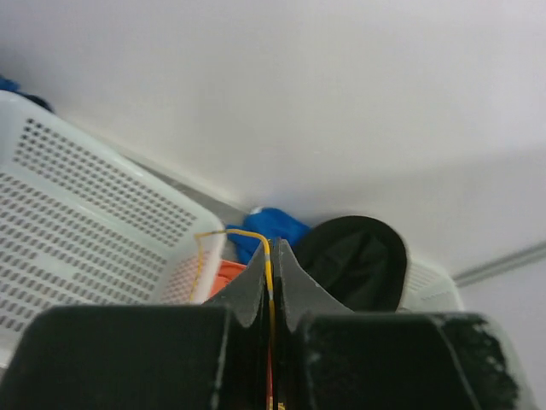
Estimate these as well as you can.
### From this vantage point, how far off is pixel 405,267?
595 millimetres.

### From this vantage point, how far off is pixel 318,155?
603 millimetres.

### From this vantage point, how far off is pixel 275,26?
437 millimetres.

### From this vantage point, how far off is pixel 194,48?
464 millimetres.

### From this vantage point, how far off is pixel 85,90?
524 millimetres.

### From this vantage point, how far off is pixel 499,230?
745 millimetres.

